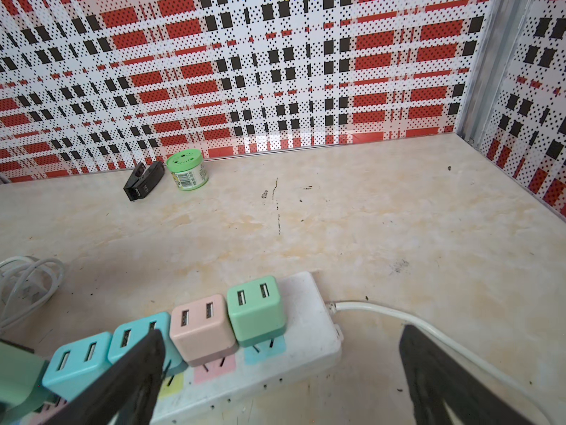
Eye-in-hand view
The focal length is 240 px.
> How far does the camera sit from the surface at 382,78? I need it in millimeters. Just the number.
485
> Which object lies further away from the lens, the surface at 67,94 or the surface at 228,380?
surface at 67,94
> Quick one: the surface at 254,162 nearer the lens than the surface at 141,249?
No.
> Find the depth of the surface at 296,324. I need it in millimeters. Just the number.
210
